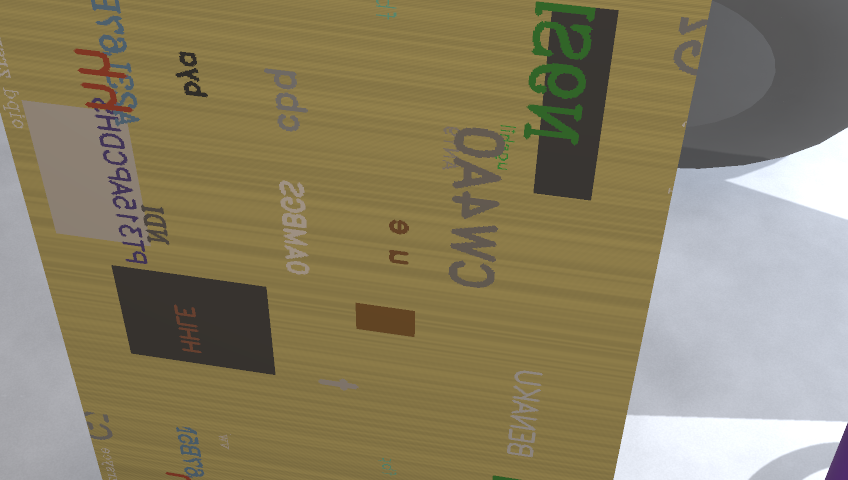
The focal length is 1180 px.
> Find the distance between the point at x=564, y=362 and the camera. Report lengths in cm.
35.4 cm
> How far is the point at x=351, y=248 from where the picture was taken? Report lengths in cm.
33.9 cm
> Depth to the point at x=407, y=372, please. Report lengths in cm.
37.0 cm
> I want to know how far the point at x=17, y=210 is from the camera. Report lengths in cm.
58.2 cm
